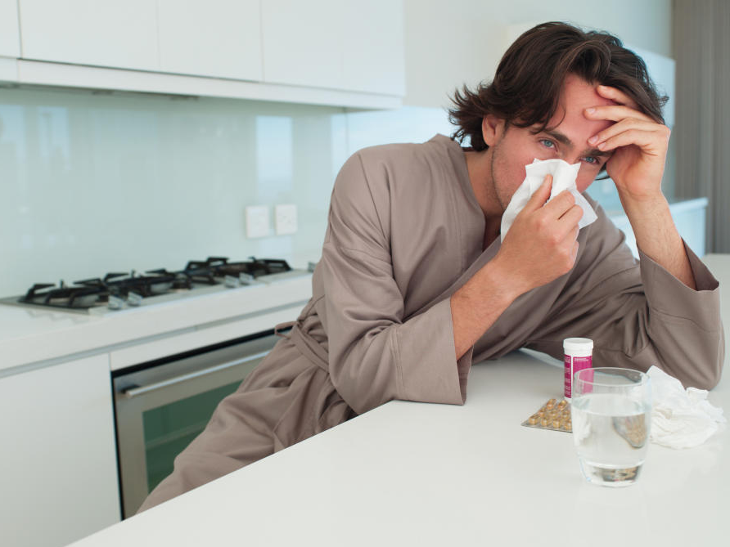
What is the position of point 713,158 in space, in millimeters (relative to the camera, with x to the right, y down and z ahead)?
(2711, -899, 5537)

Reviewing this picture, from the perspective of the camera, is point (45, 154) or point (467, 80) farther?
point (467, 80)

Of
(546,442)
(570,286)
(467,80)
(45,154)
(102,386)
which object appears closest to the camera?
(546,442)

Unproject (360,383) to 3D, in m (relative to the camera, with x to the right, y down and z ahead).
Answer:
(-0.01, 0.17, 1.08)

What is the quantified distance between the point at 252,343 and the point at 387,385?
1129mm

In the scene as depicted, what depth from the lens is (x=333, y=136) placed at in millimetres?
3129

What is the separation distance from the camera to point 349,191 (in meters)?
1.26

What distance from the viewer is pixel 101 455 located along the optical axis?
1.72 m

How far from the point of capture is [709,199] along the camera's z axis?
557 centimetres

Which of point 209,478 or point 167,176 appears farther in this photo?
point 167,176

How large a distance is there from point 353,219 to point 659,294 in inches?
20.4

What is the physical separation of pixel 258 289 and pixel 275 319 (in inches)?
5.1

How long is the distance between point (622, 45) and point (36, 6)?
1363 millimetres

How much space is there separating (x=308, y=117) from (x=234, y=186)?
20.3 inches

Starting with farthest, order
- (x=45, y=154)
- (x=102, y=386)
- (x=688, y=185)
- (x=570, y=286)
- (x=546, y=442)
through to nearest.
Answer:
(x=688, y=185) > (x=45, y=154) > (x=102, y=386) > (x=570, y=286) > (x=546, y=442)

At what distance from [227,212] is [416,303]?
1.53 metres

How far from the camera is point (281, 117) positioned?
2865 mm

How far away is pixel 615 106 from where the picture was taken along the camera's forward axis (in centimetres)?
117

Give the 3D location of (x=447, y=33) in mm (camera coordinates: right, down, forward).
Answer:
(415, -1214, 3566)

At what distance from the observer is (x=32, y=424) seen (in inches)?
62.7

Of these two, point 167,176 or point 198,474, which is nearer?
point 198,474

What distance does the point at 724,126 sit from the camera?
547 centimetres

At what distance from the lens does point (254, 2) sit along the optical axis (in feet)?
7.34
